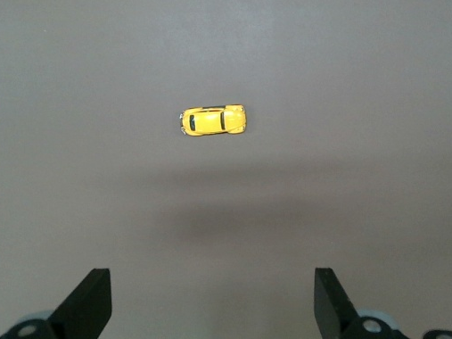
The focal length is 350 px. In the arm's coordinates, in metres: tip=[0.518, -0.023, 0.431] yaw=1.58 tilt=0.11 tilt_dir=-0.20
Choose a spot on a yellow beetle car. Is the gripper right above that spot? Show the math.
Yellow beetle car: pixel (227, 119)
Where the gripper would land: (235, 130)
Gap right in the picture ≈ -0.011 m
Gap up in the picture ≈ 0.021 m
Picture right, in the arm's axes = (cos(yaw), sin(yaw)) = (cos(1.58), sin(1.58)) = (-0.009, 1.000)
Picture up, in the arm's axes = (-sin(yaw), cos(yaw)) = (-1.000, -0.009)
Move = gap right × picture right + gap up × picture up = -0.011 × (-0.009, 1.000) + 0.021 × (-1.000, -0.009) = (-0.021, -0.011) m
Goal = tip + move = (0.518, -0.023) + (-0.021, -0.011) = (0.497, -0.034) m
Distance to move = √((-0.021)² + (-0.011)²) = 0.024 m
Lined up (within 0.02 m)? 0.024 ≥ 0.02, so no
